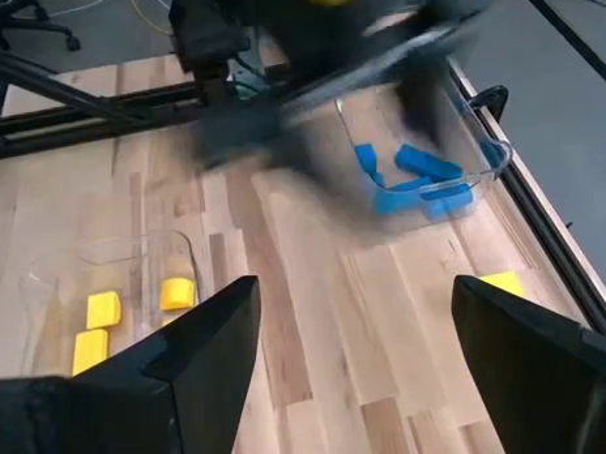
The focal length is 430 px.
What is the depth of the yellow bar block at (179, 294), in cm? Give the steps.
True size ≈ 3.9 cm
Endpoints: (161, 294), (195, 294)
Size in the image = 195 - 161 = 34 px
Distance from the camera = focal length × true size / size in the image = 430 × 3.9 / 34 = 49.3 cm
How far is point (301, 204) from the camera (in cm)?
58.1
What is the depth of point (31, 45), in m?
2.130
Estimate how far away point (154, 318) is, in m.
0.496
